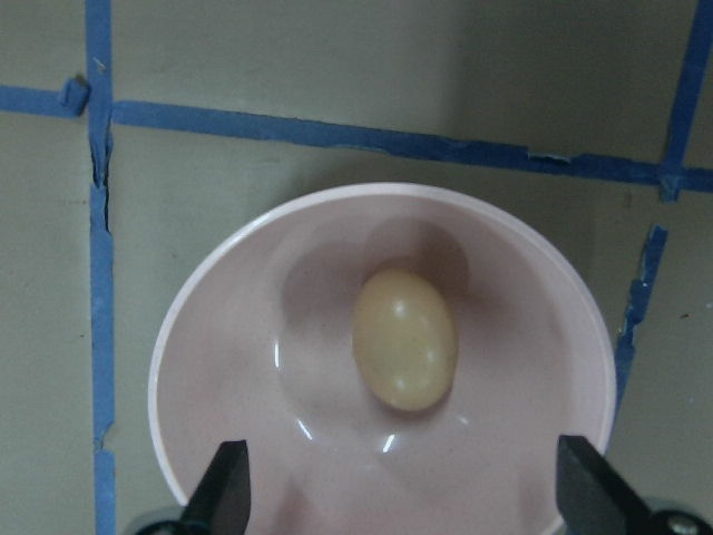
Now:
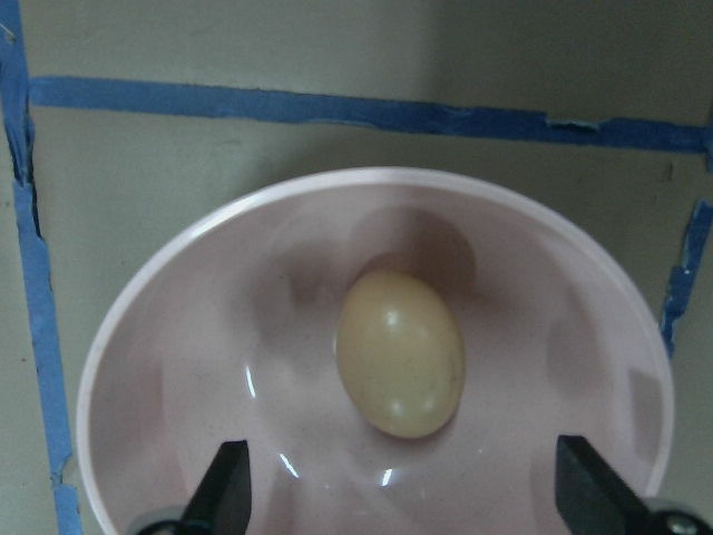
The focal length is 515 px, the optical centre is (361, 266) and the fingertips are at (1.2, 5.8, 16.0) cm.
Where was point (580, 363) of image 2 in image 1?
[550, 356]
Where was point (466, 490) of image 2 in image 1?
[455, 461]
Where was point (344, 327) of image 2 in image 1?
[359, 315]
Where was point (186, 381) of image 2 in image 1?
[226, 357]
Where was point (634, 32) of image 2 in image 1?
[603, 82]
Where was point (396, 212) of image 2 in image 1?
[405, 222]
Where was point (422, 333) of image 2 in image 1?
[423, 322]
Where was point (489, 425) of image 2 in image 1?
[476, 404]
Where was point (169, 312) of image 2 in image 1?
[219, 298]
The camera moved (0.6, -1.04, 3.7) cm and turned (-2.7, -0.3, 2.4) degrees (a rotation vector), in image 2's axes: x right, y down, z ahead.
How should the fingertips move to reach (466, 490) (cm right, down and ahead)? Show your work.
Match in image 1: (455, 461)
Lens distortion: small
Without the rotation = (455, 461) rotated by (2.7, 0.3, -2.4) degrees = (464, 430)
Disparity in y = 430 − 490 = -60 px
Pixels from centre = 430 − 266 = 164 px
Depth = (focal length × move down − pixels from centre × move ahead) ÷ disparity = (515 × (-1.04) − 164 × 3.7) ÷ (-60) = (-535.6 − 606.8) ÷ (-60) = -1142.4 ÷ (-60) = 19.0 cm
Right of the camera = (x − centre x) × depth ÷ focal length = (466 − 361) × 19.0 ÷ 515 = 3.9 cm
Down from the camera = (y − centre y) × depth ÷ focal length = (490 − 266) × 19.0 ÷ 515 = 8.3 cm
From the fingertips = (right, down, depth) − fingertips = (3.9, 8.3, 19.0) − (1.2, 5.8, 16.0) = (2.7, 2.5, 3.0) cm
Would the fingertips close on that exact spot? no
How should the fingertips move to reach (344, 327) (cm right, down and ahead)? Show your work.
Match in image 1: (359, 315)
Lens distortion: small
Without the rotation = (359, 315) rotated by (2.7, 0.3, -2.4) degrees = (363, 291)
Disparity in y = 291 − 327 = -36 px
Pixels from centre = 291 − 266 = 25 px
Depth = (focal length × move down − pixels from centre × move ahead) ÷ disparity = (515 × (-1.04) − 25 × 3.7) ÷ (-36) = (-535.6 − 92.5) ÷ (-36) = -628.1 ÷ (-36) = 17.4 cm
Right of the camera = (x − centre x) × depth ÷ focal length = (344 − 361) × 17.4 ÷ 515 = -0.6 cm
Down from the camera = (y − centre y) × depth ÷ focal length = (327 − 266) × 17.4 ÷ 515 = 2.1 cm
From the fingertips = (right, down, depth) − fingertips = (-0.6, 2.1, 17.4) − (1.2, 5.8, 16.0) = (-1.8, -3.7, 1.4) cm
Would the fingertips close on that exact spot? no
